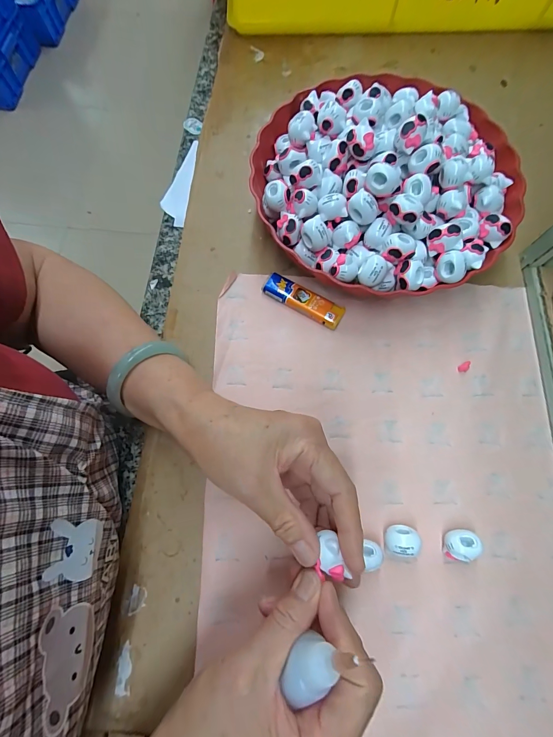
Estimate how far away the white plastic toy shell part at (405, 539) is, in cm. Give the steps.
Opposite edges: (383, 541), (421, 542)
True span ≈ 2.9 cm
Span in the image = √((421 − 383)² + (542 − 541)²) = 38 px
Focal length ≈ 320 px
Distance = focal length × true span ÷ span in the image = 320 × 2.9 ÷ 38 = 24.4 cm
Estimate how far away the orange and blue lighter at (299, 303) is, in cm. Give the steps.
Opposite edges: (266, 280), (341, 320)
True span ≈ 8.0 cm
Span in the image = √((341 − 266)² + (320 − 280)²) = 85 px
Distance = focal length × true span ÷ span in the image = 320 × 8.0 ÷ 85 = 30.1 cm
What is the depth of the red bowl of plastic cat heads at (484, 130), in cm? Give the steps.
Opposite edges: (249, 185), (526, 185)
True span ≈ 25.7 cm
Span in the image = 526 − 249 = 277 px
Distance = focal length × true span ÷ span in the image = 320 × 25.7 ÷ 277 = 29.7 cm
